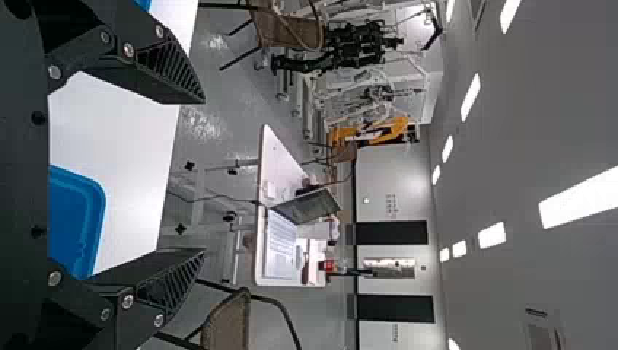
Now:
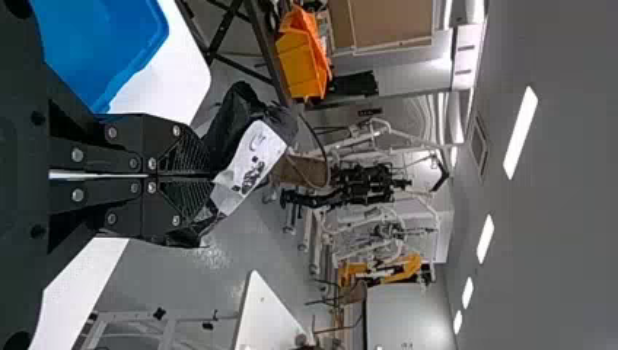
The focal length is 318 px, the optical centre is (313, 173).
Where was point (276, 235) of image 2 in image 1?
[270, 101]
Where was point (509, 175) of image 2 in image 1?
[504, 29]
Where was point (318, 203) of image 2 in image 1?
[309, 67]
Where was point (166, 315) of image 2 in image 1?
[196, 167]
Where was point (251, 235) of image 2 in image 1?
[248, 102]
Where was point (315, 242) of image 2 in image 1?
[307, 108]
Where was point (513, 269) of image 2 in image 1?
[492, 123]
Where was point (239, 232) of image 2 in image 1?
[237, 100]
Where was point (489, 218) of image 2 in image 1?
[476, 77]
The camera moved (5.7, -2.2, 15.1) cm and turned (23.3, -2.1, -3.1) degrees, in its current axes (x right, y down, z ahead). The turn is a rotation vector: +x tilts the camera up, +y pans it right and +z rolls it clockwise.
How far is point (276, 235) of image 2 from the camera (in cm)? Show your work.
Match in image 1: (270, 101)
Lens distortion: small
With the camera's turn undone = (270, 101) rotated by (-23.3, 2.1, 3.1) degrees = (283, 230)
Disparity in x = 283 - 276 = 7 px, too small to triangulate
Depth ≈ 327.3 cm
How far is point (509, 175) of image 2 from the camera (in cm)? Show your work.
Match in image 1: (504, 29)
Lens distortion: small
With the camera's turn undone = (504, 29) rotated by (-23.3, 2.1, 3.1) degrees = (507, 175)
Disparity in x = 507 - 509 = -2 px, too small to triangulate
Depth ≈ 409.6 cm
